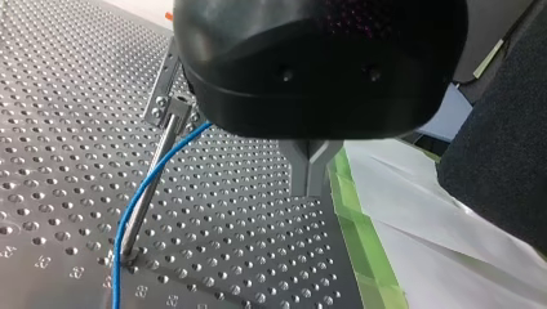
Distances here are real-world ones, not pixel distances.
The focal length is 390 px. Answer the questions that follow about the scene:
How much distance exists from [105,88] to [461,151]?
2.217ft

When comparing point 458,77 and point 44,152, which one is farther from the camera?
point 458,77

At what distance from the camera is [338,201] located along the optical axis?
478mm

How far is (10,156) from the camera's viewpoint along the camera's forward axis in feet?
0.975

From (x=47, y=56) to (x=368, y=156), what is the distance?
1.659 ft

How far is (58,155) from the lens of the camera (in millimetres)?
323

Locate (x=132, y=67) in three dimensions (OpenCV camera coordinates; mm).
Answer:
(-204, -139, 552)

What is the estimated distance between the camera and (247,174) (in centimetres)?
43.5

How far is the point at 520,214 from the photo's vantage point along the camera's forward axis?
70.3 centimetres

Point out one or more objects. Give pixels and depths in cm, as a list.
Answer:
- slim upright post (145, 207): 24.5 cm
- perforated metal table (66, 97): 40.7 cm

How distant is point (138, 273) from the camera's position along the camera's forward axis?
0.847 ft

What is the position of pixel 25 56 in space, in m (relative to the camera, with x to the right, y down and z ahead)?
(-0.285, -0.125, 0.443)

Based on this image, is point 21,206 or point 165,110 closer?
point 165,110

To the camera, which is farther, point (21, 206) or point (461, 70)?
point (461, 70)

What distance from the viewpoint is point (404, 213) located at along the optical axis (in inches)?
21.83

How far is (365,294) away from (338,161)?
27.6 centimetres

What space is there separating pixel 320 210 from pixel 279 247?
0.106m

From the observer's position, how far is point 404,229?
1.628 ft
